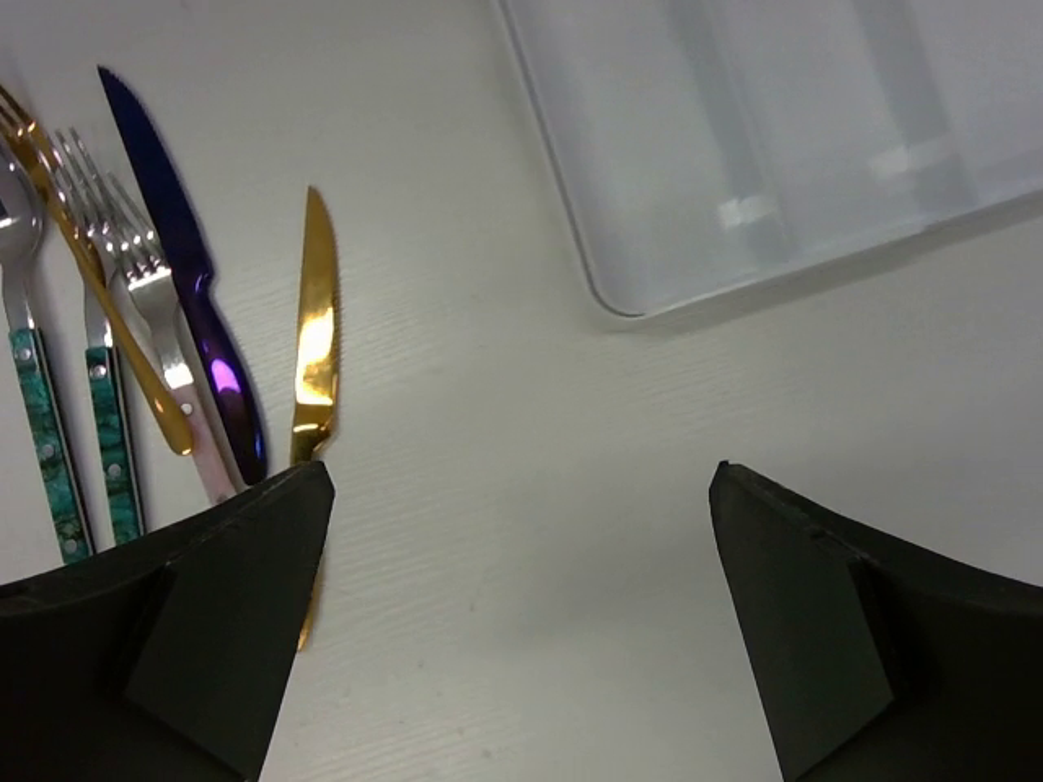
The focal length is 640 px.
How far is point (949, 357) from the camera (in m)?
0.284
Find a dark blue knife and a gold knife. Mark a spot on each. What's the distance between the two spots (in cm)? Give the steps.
Dark blue knife: at (165, 196), depth ≈ 29.9 cm
Gold knife: at (316, 310), depth ≈ 29.5 cm
Gap in the image plane ≈ 9.1 cm
Depth gap = 29.9 - 29.5 = 0.4 cm
Total distance = √(gap in the image plane² + depth gap²) = √(9.1² + 0.4²) = 9.1 cm
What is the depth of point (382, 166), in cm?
29.7
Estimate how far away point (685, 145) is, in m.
0.287
